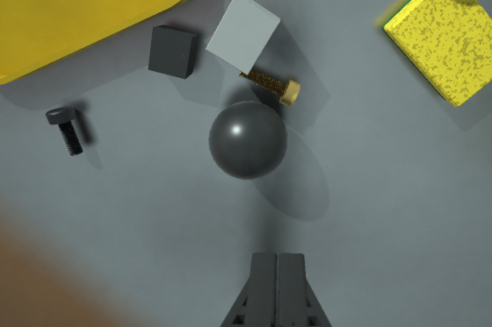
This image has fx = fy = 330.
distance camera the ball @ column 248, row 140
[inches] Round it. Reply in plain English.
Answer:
10 in, roughly.
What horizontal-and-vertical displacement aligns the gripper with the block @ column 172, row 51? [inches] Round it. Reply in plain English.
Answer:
You'd go 4 in to the left and 1 in up.
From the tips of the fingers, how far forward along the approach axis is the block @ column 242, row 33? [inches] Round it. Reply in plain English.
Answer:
Roughly 7 in.
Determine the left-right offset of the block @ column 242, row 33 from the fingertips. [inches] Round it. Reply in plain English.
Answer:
Something like 1 in to the left.
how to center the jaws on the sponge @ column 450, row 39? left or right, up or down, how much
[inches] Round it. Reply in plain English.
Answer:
5 in to the right and 2 in up in the end effector's frame.
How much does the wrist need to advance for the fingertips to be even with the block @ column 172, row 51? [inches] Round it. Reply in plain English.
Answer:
8 in forward.
